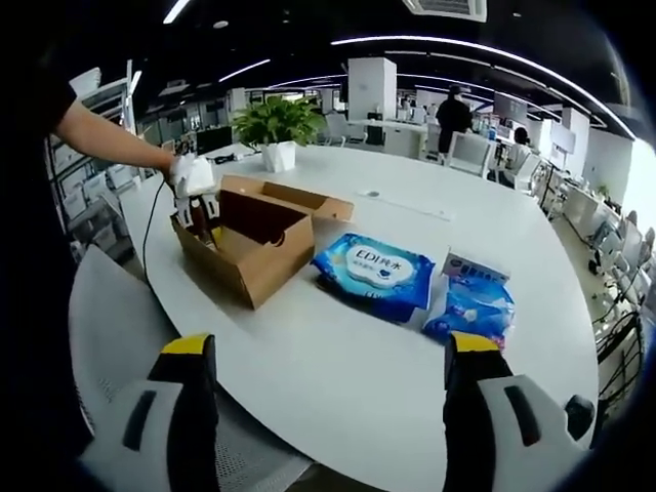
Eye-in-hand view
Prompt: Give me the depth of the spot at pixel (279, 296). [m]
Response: Close to 0.331 metres.

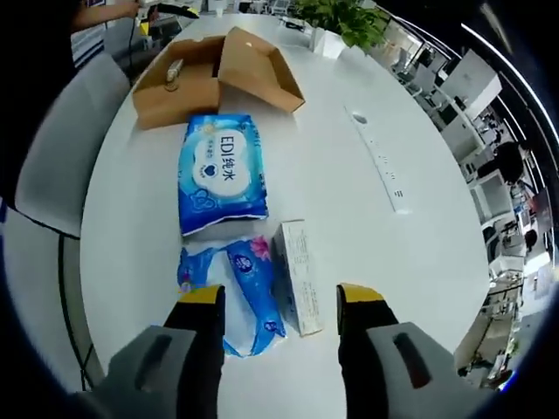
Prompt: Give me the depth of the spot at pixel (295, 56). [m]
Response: Close to 0.498 metres.

